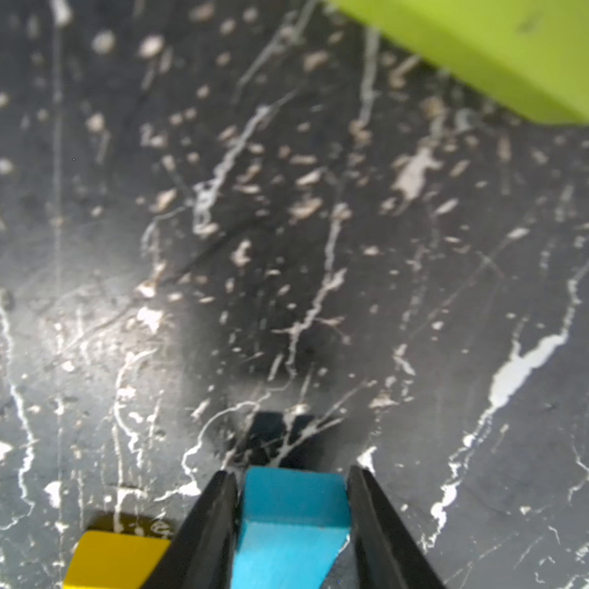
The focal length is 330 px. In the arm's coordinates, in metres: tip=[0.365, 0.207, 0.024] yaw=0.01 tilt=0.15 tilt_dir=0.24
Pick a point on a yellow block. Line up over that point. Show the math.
Yellow block: pixel (114, 559)
Spot straight below the gripper: (296, 486)
Offset right in the picture ≈ -0.056 m
Offset up in the picture ≈ -0.027 m
Picture right, in the arm's axes = (cos(yaw), sin(yaw)) = (cos(0.01), sin(0.01)) = (1.000, 0.010)
Picture up, in the arm's axes = (-sin(yaw), cos(yaw)) = (-0.010, 1.000)
Move = offset right × picture right + offset up × picture up = -0.056 × (1.000, 0.010) + (-0.027) × (-0.010, 1.000) = (-0.056, -0.028) m
Target = tip + move = (0.365, 0.207) + (-0.056, -0.028) = (0.309, 0.179) m
Length of the move = √((-0.056)² + (-0.028)²) = 0.063 m
Lined up before the move (within 0.02 m)? 0.063 ≥ 0.02, so no
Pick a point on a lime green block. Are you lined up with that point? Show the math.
Lime green block: pixel (514, 46)
Spot straight below the gripper: (296, 486)
Offset right in the picture ≈ 0.033 m
Offset up in the picture ≈ 0.097 m
Picture right, in the arm's axes = (cos(yaw), sin(yaw)) = (cos(0.01), sin(0.01)) = (1.000, 0.010)
Picture up, in the arm's axes = (-sin(yaw), cos(yaw)) = (-0.010, 1.000)
Move = offset right × picture right + offset up × picture up = 0.033 × (1.000, 0.010) + 0.097 × (-0.010, 1.000) = (0.032, 0.097) m
Target = tip + move = (0.365, 0.207) + (0.032, 0.097) = (0.397, 0.304) m
Length of the move = √(0.032² + 0.097²) = 0.102 m
Lined up (within 0.02 m)? 0.102 ≥ 0.02, so no
